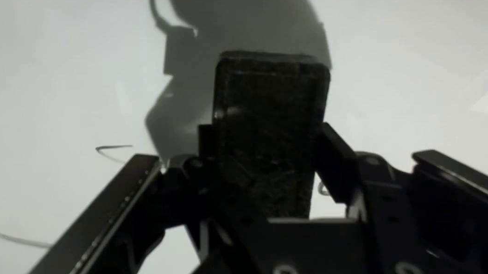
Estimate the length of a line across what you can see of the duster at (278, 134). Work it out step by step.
Physical size ≈ 4.9 cm
Endpoints: (212, 124), (315, 140)
Apparent size = √((315 - 212)² + (140 - 124)²) = 104 px
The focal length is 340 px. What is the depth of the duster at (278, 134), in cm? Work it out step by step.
Distance from the camera = focal length × physical size / apparent size = 340 × 4.9 / 104 = 16.0 cm
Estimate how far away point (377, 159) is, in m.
0.127
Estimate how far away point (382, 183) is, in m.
0.107
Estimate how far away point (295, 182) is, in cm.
16.1
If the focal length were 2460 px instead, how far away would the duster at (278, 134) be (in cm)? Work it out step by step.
Distance from the camera = focal length × physical size / apparent size = 2460 × 4.9 / 104 = 115.9 cm
